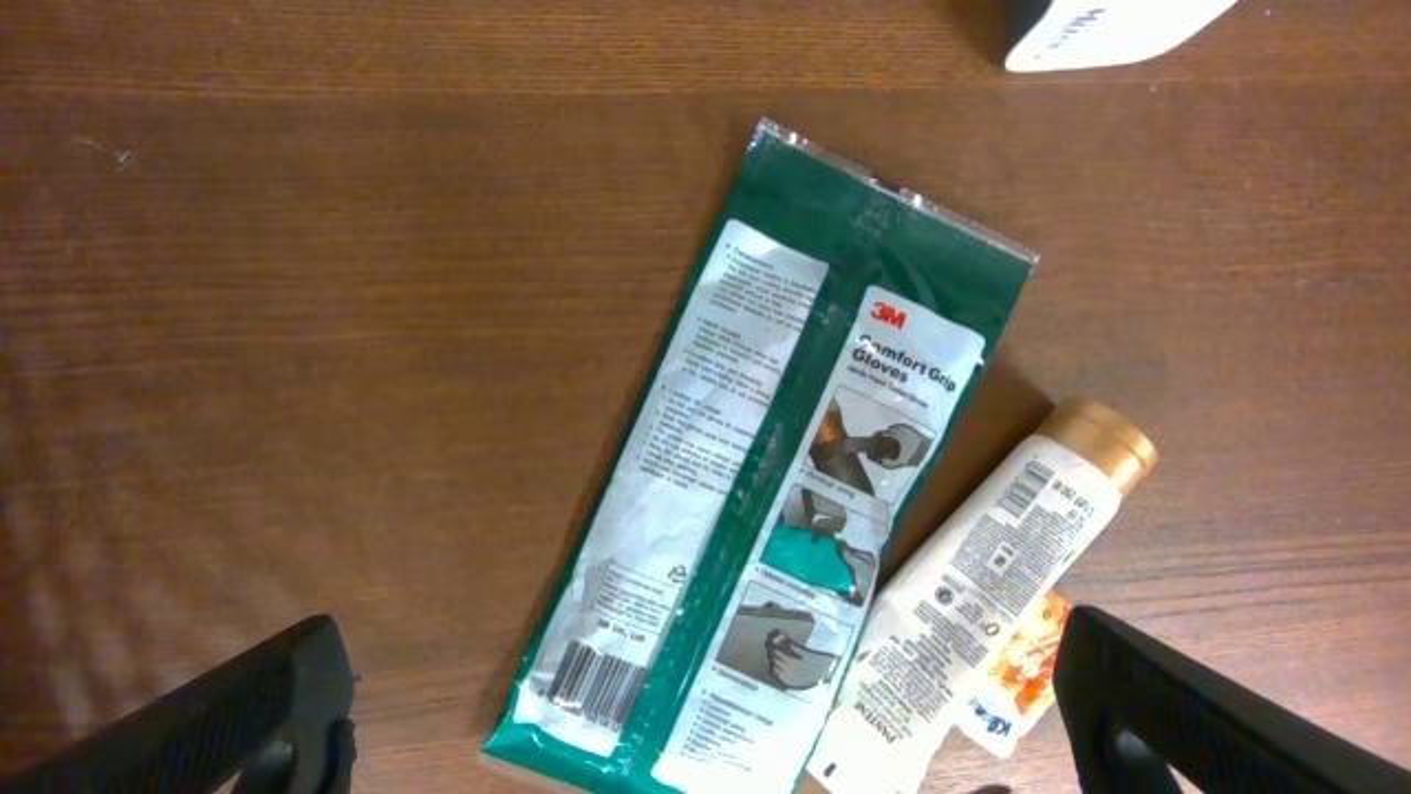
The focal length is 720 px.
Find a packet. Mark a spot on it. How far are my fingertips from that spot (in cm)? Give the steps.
Where the fingertips would meet: at (700, 651), depth: about 9.5 cm
Packet: at (849, 298), depth: about 31.8 cm
Ahead = object depth - fingertip depth = 31.8 - 9.5 = 22.3 cm
Right of the fingertips: about 6.4 cm
Down from the fingertips: about -7.8 cm
Straight-line distance = sqrt(ahead^2 + right^2 + down^2) = sqrt(22.3^2 + 6.4^2 + (-7.8)^2) = 24.5 cm
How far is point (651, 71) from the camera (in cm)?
31.7
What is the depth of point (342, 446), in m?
0.306
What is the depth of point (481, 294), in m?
0.311
